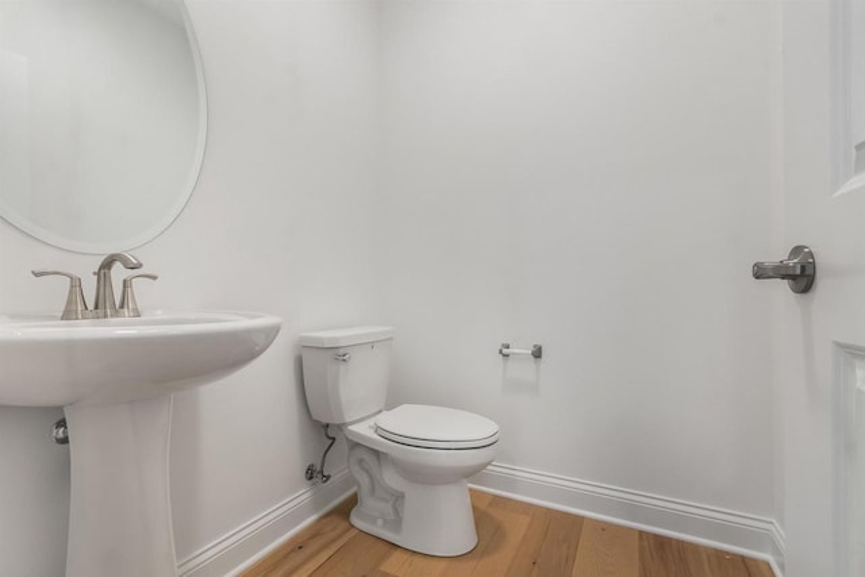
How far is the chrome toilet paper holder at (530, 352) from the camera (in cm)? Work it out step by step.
Opposite edges: (497, 350), (543, 351)
Actual size ≈ 18.1 cm
Size in the image = sqrt((543 - 497)^2 + (351 - 350)^2) = 46 px
Focal length ≈ 430 px
Distance from the camera = focal length * actual size / size in the image = 430 * 18.1 / 46 = 169.2 cm
